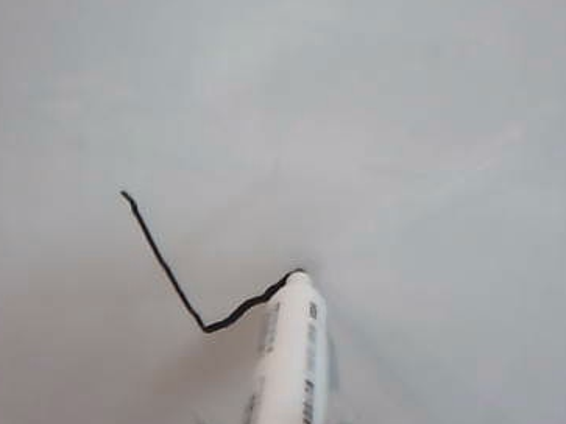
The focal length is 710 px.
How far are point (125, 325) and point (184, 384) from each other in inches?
1.10

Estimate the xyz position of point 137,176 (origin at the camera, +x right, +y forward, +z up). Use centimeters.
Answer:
(-4.3, 21.7, 1.1)

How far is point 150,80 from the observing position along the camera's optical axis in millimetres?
201

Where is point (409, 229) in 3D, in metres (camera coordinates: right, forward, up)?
(0.032, 0.176, -0.005)

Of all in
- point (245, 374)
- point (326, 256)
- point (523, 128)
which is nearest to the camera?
point (523, 128)

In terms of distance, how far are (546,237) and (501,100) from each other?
0.109 ft

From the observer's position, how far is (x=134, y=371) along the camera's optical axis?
25.0 centimetres

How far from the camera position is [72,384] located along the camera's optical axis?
26.9cm

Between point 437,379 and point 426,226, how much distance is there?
4.4cm

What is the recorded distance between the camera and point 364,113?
0.170m

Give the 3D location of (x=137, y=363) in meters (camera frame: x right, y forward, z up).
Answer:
(-0.049, 0.248, -0.051)

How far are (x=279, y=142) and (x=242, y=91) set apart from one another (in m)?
0.017

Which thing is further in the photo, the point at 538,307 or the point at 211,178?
the point at 211,178

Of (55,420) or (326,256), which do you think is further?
(55,420)

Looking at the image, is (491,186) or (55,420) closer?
(491,186)

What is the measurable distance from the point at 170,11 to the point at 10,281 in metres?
0.127

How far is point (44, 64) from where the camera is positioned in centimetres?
21.9

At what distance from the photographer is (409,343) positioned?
189 millimetres

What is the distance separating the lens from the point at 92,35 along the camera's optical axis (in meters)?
0.206

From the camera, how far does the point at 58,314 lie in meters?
0.259

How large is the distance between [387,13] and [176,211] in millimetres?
91

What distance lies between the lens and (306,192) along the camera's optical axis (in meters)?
0.188

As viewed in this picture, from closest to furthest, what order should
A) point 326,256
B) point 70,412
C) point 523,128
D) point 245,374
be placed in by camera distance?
point 523,128, point 326,256, point 245,374, point 70,412
